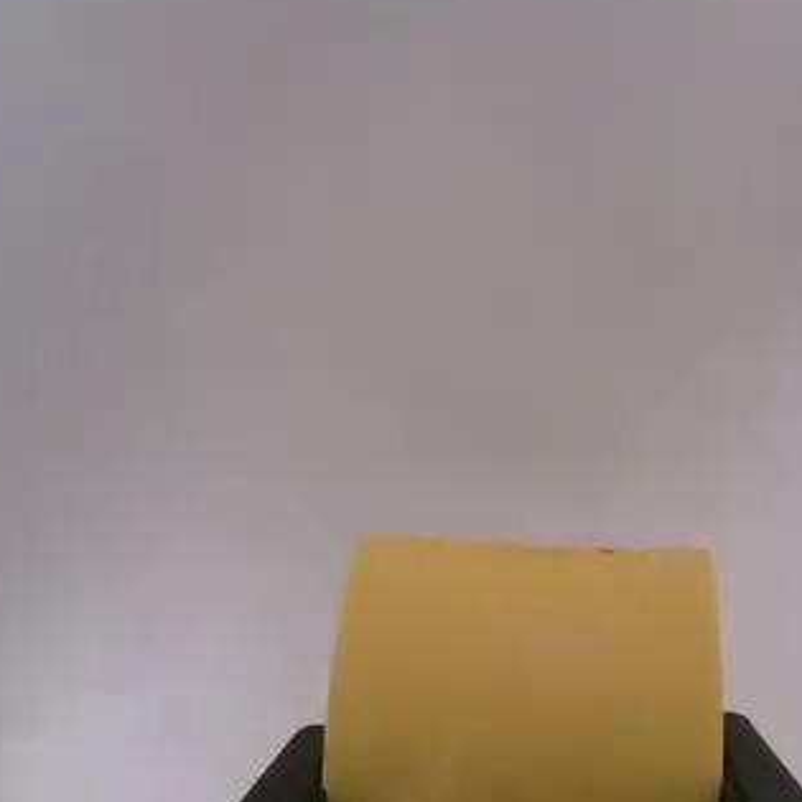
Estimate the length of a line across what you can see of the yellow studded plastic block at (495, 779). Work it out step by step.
True size ≈ 3.1 cm
Edges: (327, 779), (719, 779)
Size in the image = 719 − 327 = 392 px
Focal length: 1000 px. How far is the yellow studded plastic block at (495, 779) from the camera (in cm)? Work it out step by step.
Depth = focal length × true size / size in the image = 1000 × 3.1 / 392 = 7.9 cm
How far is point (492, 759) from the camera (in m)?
0.08
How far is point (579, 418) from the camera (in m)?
0.16
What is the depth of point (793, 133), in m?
0.15
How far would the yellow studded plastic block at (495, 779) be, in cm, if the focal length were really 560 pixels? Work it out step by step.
Depth = focal length × true size / size in the image = 560 × 3.1 / 392 = 4.4 cm
